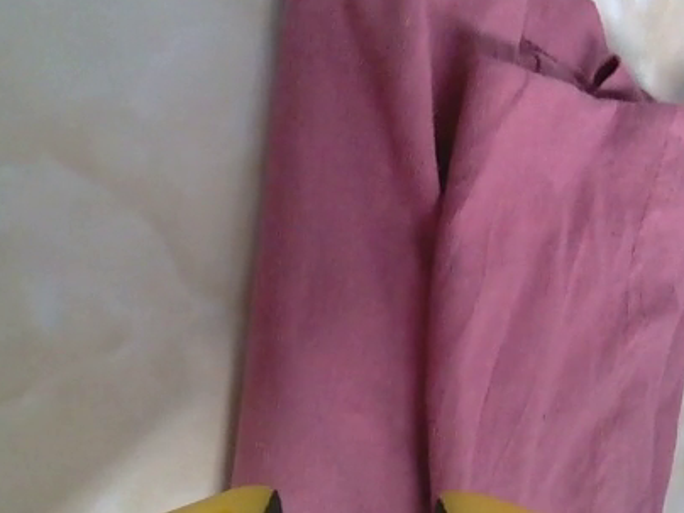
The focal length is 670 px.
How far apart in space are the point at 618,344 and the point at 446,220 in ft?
0.276

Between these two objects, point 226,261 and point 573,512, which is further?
point 573,512

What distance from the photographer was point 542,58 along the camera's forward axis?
155 mm

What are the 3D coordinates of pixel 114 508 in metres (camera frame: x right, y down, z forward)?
(-0.035, 0.039, 0.101)

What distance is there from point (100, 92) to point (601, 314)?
0.131 meters

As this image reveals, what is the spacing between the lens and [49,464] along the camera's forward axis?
9.4 cm

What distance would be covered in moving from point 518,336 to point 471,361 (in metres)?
0.022

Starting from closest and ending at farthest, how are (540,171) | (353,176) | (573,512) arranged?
(353,176) < (540,171) < (573,512)

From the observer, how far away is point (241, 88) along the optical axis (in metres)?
0.111

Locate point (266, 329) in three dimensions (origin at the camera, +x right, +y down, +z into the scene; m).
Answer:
(-0.013, 0.012, 0.112)

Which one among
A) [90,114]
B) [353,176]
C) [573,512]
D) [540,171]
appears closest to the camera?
[90,114]

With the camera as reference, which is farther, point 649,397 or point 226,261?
point 649,397

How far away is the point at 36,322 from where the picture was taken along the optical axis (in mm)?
91

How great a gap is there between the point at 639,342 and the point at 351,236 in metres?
0.108

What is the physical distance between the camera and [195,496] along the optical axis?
110 millimetres

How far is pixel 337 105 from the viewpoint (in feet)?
0.371

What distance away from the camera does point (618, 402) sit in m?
0.184

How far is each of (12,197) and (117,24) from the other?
0.094 ft

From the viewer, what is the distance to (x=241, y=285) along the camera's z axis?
114mm

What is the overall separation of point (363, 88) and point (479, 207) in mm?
32

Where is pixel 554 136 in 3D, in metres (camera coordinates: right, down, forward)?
(0.045, -0.026, 0.142)

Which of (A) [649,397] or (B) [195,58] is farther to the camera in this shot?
(A) [649,397]

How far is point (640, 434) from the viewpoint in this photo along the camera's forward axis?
194mm
